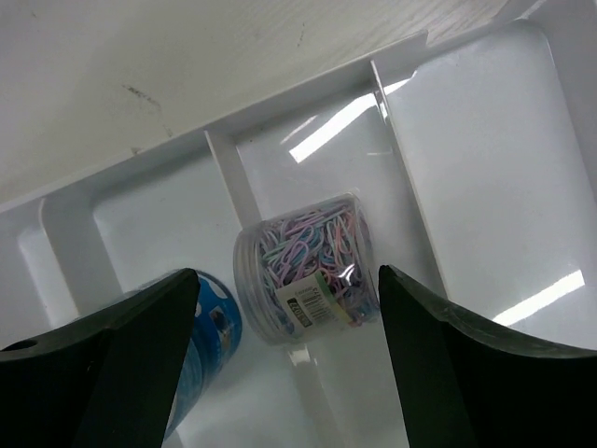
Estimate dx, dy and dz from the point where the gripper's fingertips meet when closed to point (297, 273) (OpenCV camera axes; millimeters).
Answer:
(4, 0, 2)

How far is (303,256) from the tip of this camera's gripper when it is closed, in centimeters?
1.0

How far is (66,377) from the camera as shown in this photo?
0.218ft

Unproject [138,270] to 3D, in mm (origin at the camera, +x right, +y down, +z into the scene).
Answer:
(-97, 26, 220)

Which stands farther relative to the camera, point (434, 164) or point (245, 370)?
point (245, 370)

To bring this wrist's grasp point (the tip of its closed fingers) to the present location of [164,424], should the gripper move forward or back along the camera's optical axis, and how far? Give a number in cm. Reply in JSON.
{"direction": "back", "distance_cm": 3.7}

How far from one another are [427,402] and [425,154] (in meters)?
0.123

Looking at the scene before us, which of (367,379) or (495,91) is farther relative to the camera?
(367,379)

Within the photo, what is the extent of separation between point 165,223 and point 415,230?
13.9cm

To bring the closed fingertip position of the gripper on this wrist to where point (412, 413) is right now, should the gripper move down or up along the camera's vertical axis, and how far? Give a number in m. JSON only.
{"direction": "down", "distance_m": 0.034}

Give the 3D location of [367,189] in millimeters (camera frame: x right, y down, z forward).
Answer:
(35, -19, 188)

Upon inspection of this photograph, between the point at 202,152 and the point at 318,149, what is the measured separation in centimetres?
6.3

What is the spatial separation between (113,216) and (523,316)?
0.231m

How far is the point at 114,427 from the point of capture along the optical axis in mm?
83

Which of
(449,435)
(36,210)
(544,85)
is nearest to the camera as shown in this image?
(449,435)

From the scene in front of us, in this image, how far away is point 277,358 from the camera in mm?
212

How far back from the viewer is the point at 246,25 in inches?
7.63

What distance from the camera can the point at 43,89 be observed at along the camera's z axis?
22.5 centimetres

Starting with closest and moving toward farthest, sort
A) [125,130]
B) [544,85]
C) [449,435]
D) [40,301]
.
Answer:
[449,435] < [544,85] < [125,130] < [40,301]

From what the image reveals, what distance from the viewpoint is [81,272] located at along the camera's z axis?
0.200 metres

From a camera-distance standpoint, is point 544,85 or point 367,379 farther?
point 367,379

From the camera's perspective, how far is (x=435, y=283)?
7.37 inches

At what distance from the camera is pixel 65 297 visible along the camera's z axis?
0.234 metres

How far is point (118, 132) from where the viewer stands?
0.217 metres

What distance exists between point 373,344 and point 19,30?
0.924 feet

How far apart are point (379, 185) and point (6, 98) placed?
0.785 feet

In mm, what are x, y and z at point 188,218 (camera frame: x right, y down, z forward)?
(-63, -4, 210)
